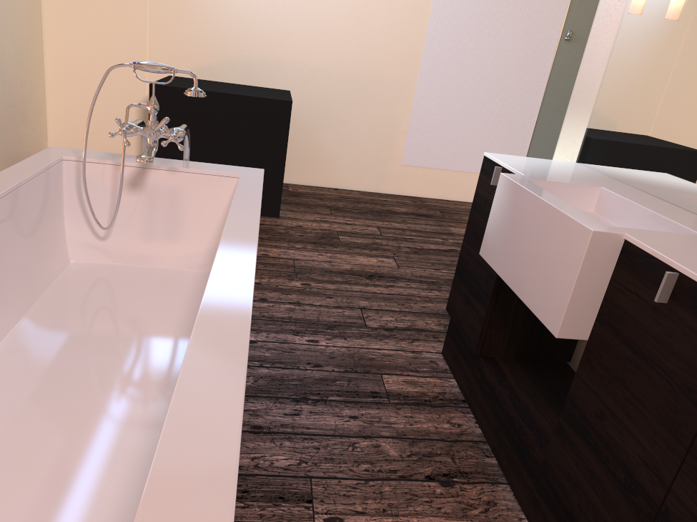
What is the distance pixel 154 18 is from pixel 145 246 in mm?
3100

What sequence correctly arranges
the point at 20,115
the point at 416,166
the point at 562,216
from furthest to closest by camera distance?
the point at 416,166 → the point at 20,115 → the point at 562,216

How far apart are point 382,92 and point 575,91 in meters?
2.81

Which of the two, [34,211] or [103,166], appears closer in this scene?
[34,211]

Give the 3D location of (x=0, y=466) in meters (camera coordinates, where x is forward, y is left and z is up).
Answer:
(1.25, 0.70, -0.41)

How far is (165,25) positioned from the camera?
15.9ft

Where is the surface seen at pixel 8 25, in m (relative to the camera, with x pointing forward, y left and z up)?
(4.17, 2.19, 1.52)

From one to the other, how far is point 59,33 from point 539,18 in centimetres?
367

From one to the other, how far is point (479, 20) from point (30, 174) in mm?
4027

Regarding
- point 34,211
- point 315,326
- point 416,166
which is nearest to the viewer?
point 34,211

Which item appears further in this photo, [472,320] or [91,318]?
[472,320]

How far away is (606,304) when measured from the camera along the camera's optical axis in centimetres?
143

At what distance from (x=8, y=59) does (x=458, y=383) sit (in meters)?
3.65

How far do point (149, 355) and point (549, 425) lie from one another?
1164 mm

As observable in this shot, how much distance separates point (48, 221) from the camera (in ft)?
7.04

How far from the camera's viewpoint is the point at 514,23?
201 inches

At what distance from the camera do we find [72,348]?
1724 mm

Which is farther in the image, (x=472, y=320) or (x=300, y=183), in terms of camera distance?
(x=300, y=183)

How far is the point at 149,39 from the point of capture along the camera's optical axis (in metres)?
4.87

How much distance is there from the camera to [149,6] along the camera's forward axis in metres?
4.79

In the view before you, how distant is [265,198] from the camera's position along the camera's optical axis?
426 cm

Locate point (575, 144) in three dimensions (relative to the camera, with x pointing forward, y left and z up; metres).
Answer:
(2.46, -0.87, 0.45)

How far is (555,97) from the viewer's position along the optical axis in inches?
200
